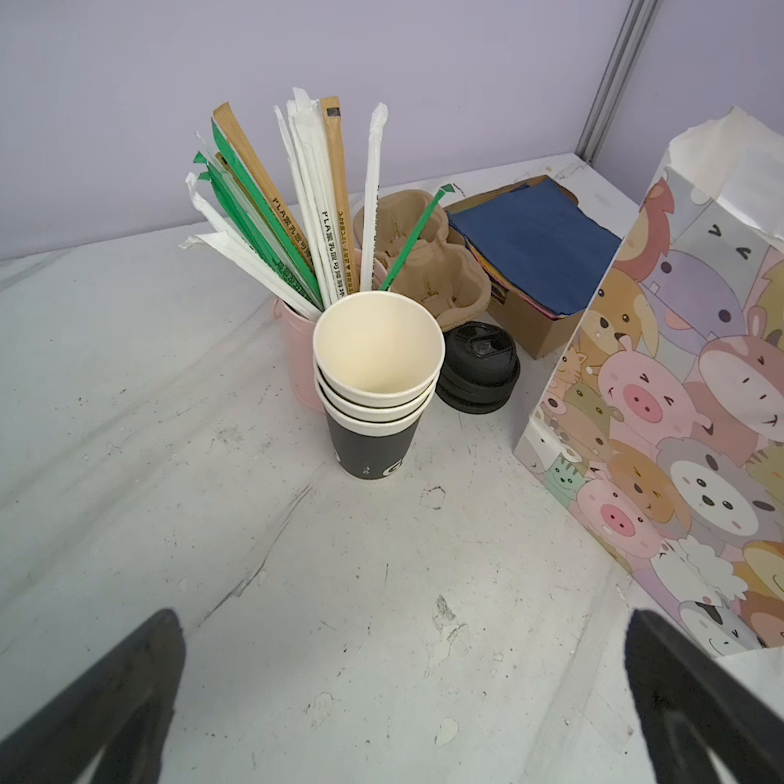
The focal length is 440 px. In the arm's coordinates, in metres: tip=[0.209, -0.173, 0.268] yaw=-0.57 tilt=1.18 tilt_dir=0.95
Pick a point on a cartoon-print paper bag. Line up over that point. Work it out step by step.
Cartoon-print paper bag: pixel (729, 426)
Spot straight below the gripper: (368, 737)
Gap right in the image ≈ 0.186 m
Gap up in the image ≈ 0.119 m
Image right, in the arm's axes = (cos(yaw), sin(yaw)) = (cos(-0.57), sin(-0.57)) = (0.842, -0.540)
Image up, in the arm's axes = (-sin(yaw), cos(yaw)) = (0.540, 0.842)
Move = gap right × image right + gap up × image up = 0.186 × (0.842, -0.540) + 0.119 × (0.540, 0.842) = (0.221, 0.000) m
Target = tip + move = (0.209, -0.173) + (0.221, 0.000) = (0.430, -0.173) m
Distance to move = √(0.221² + 0.000²) = 0.221 m
Lined up to begin with (within 0.02 m)? 0.221 ≥ 0.02, so no
